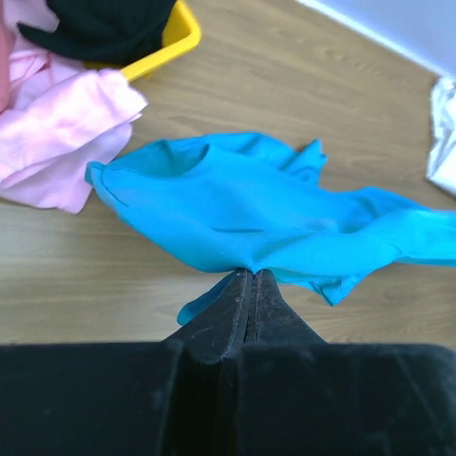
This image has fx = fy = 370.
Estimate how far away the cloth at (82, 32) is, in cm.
32.0
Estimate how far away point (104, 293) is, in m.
0.381
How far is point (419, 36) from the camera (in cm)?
67.4
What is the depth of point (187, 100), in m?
0.447
